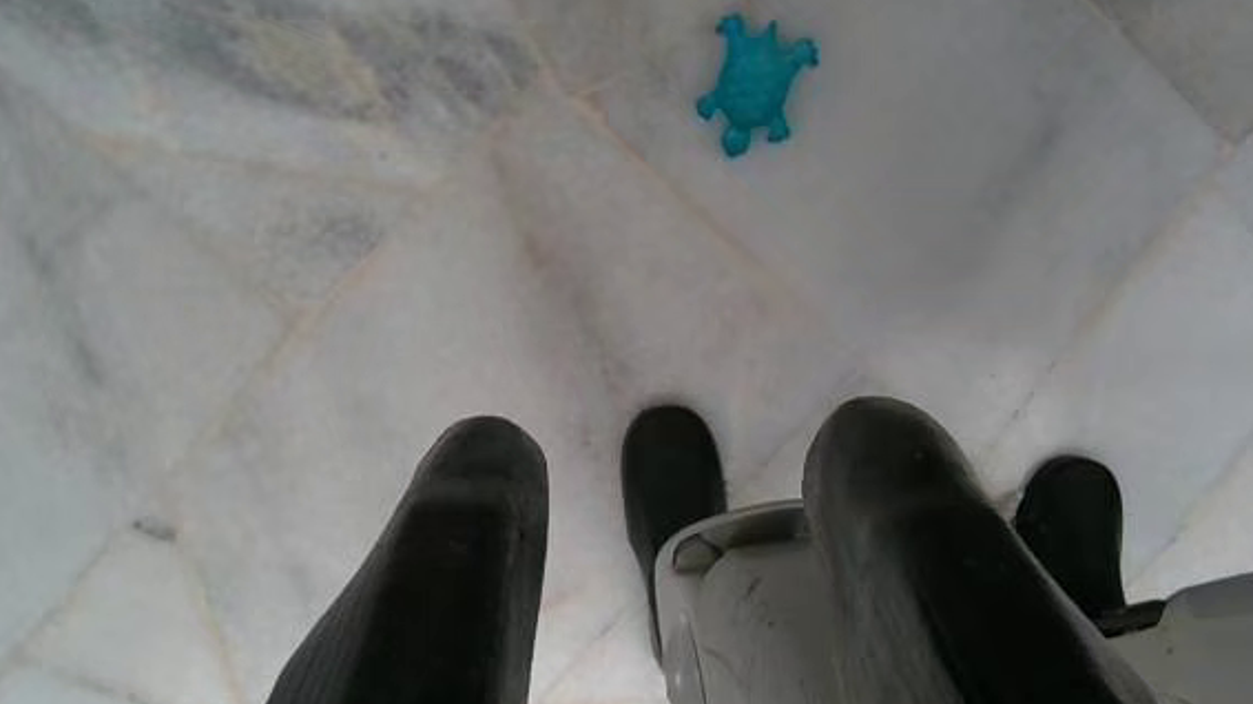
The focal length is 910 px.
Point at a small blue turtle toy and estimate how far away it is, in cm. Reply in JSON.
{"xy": [758, 67], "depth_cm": 61.3}
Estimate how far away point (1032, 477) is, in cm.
65.1
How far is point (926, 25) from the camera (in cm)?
62.9
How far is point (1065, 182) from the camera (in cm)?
63.7
